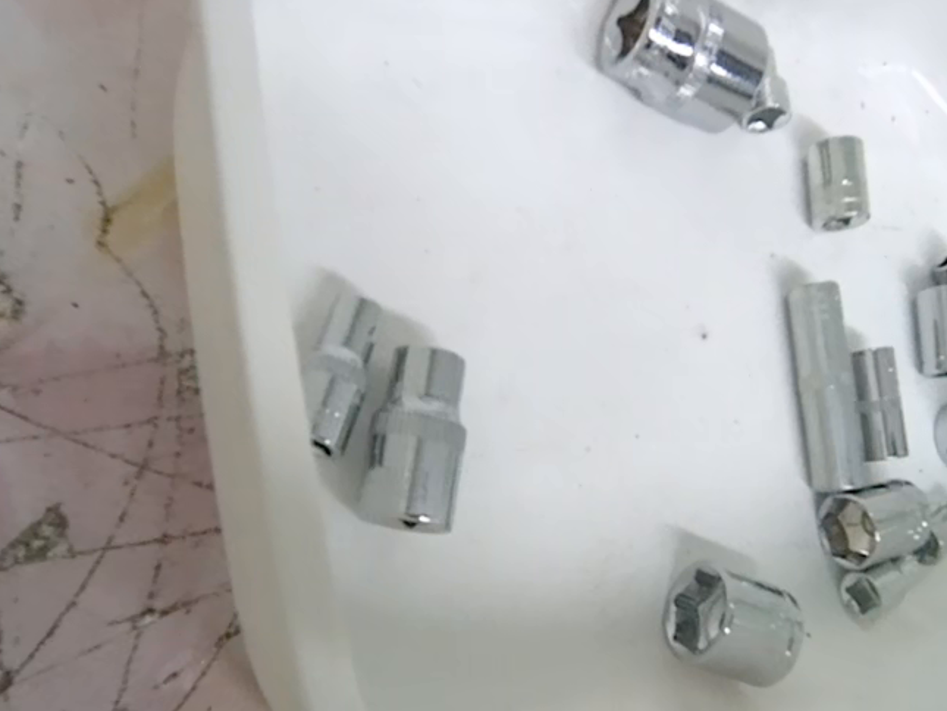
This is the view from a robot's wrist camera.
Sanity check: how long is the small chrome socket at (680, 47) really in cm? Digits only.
4.8

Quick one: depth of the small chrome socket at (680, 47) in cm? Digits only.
20.7

